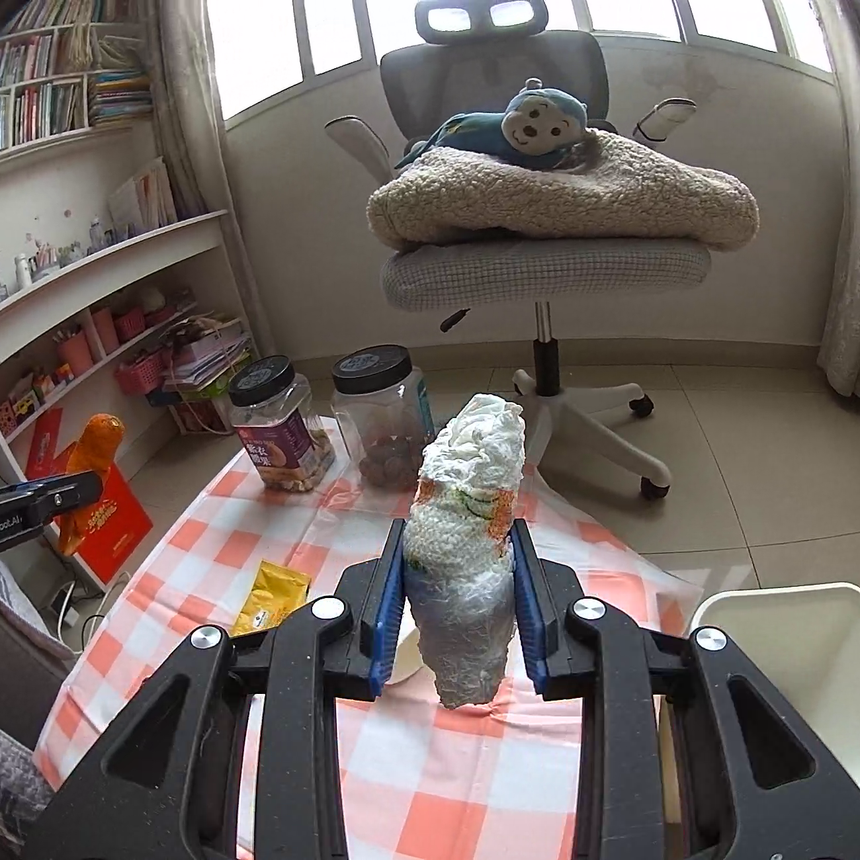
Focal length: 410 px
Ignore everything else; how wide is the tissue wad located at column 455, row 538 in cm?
2.9 cm.

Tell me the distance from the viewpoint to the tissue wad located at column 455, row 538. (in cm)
9.6 cm.

